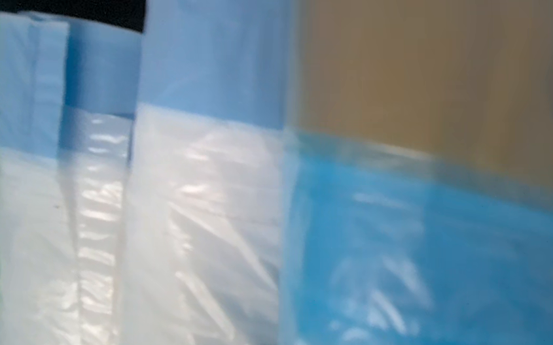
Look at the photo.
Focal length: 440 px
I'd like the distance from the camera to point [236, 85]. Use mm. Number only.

87

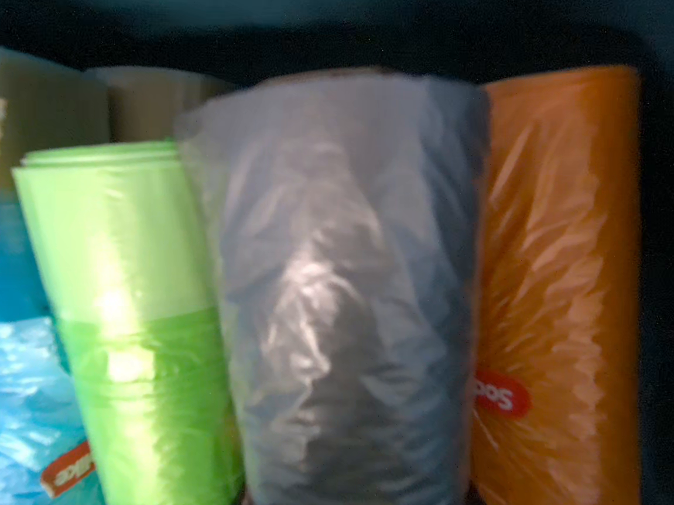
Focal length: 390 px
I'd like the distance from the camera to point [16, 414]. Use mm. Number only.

80

